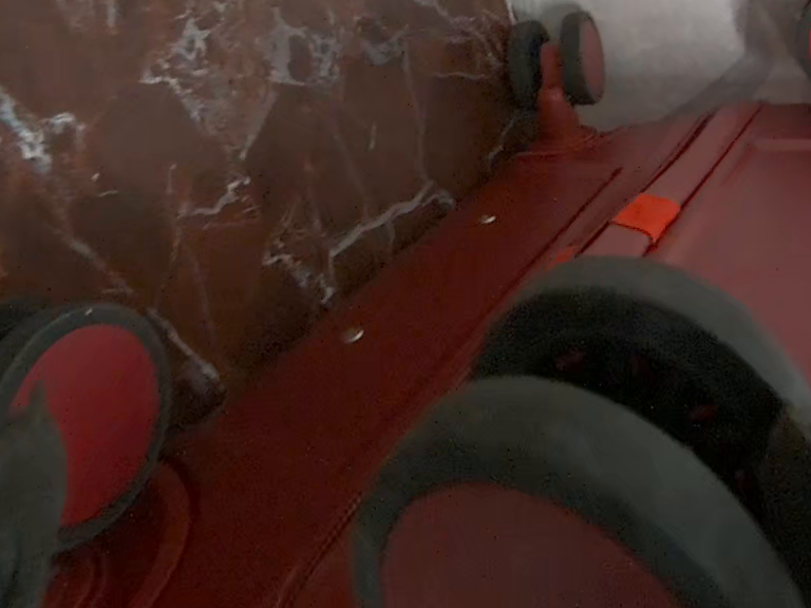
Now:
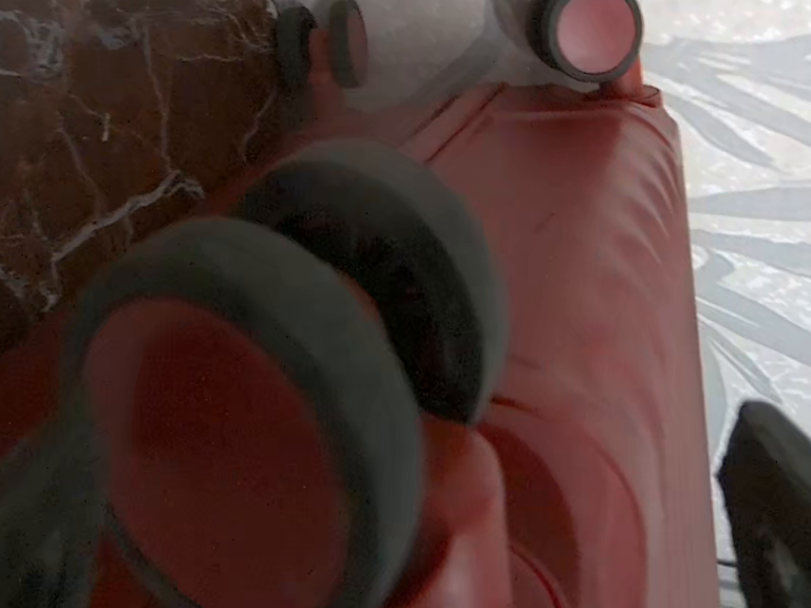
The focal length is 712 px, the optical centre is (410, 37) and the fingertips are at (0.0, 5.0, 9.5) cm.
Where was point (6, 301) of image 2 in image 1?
[294, 289]
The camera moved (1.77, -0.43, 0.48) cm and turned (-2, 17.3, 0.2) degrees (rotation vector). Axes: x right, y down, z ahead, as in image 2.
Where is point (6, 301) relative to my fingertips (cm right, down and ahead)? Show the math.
In image 1: (294, 289)
Lens distortion: small
With the camera's turn undone = (294, 289) rotated by (2, -17.3, -0.2) degrees = (58, 286)
Shift in x = 58 - 6 = 52 px
Pixels from centre = 58 - 410 = -352 px
Depth = (focal length * move right - pixels from centre * move ahead) / shift = (712 * 1.77 - (-352) * 0.48) / 52 = (1260.24 - (-168.96)) / 52 = 1429.2 / 52 = 27.5 cm
Right of the camera: about -15.6 cm
Down from the camera: about 9.6 cm
From the fingertips = (right, down, depth) - fingertips = (-15.6, 9.6, 27.5) - (0.0, 5.0, 9.5) = (-15.6, 4.6, 18.0) cm
Would closing now pinch that exact spot? no
